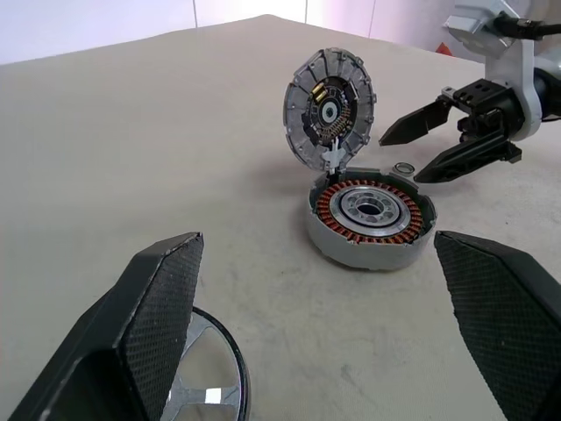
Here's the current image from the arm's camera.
Hey, which is nearer the camera, the surface at <526, 359> or the surface at <266, 210>? Use a full sentence.
Between the surface at <266, 210> and the surface at <526, 359>, the nearer to the camera turns out to be the surface at <526, 359>.

Hey, which is nearer the camera, the surface at <235, 353> or the surface at <311, 107>? Use a full sentence.
Between the surface at <311, 107> and the surface at <235, 353>, the nearer to the camera turns out to be the surface at <235, 353>.

Estimate depth: the surface at <517, 155>. Answer in cm. Use a full sentence.
The surface at <517, 155> has a depth from the camera of 27.6 cm.

please estimate depth for the surface at <183, 225>
Answer in cm. Use a full sentence.
The distance between the lens and the surface at <183, 225> is 25.3 cm.

What's the depth of the surface at <515, 120> in this frame in cm? Use a full sentence.
In this image, the depth of the surface at <515, 120> is roughly 25.8 cm.

Calculate the distance from the surface at <526, 359> to the surface at <517, 155>. Answer in cm. Use a full sentence.
Measured in 3D, the distance from the surface at <526, 359> to the surface at <517, 155> is 26.7 cm.

Distance from the surface at <266, 210> to the surface at <183, 225> in cm? Use a full sentence.
The distance separating the surface at <183, 225> and the surface at <266, 210> is roughly 6.5 cm.

